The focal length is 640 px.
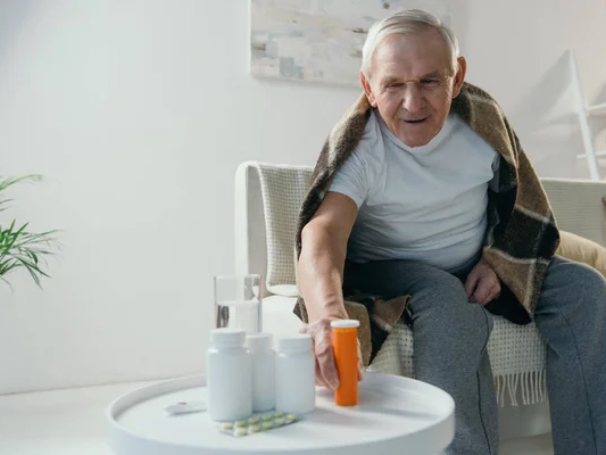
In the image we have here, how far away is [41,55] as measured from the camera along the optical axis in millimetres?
2201

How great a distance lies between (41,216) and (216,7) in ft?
3.34

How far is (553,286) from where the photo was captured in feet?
4.15

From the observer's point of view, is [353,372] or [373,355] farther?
[373,355]

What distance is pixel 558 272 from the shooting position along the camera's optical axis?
4.17 ft

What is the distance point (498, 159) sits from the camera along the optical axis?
132 centimetres

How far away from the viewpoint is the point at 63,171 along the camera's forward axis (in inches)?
87.8

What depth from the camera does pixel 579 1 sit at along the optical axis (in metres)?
3.30

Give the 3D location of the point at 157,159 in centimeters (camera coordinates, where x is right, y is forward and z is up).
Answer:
(-54, 237, 25)

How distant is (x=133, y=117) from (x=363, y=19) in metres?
1.07

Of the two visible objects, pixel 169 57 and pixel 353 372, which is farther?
pixel 169 57

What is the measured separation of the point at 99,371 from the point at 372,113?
4.93 ft

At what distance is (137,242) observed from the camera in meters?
2.34

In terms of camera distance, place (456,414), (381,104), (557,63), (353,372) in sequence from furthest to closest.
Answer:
1. (557,63)
2. (381,104)
3. (456,414)
4. (353,372)

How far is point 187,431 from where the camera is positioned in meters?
0.66

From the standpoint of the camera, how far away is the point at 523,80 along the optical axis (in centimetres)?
312

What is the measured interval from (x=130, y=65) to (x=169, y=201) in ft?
1.68

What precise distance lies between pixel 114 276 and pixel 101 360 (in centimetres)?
30

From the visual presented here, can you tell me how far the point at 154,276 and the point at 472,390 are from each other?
156 cm

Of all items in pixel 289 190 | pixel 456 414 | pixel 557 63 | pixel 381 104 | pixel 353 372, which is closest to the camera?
pixel 353 372

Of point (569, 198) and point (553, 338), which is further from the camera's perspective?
point (569, 198)

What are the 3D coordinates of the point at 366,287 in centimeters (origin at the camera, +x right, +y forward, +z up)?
(13, 131, -12)

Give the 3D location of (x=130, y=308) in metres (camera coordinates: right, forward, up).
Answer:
(-0.63, 2.32, -0.29)
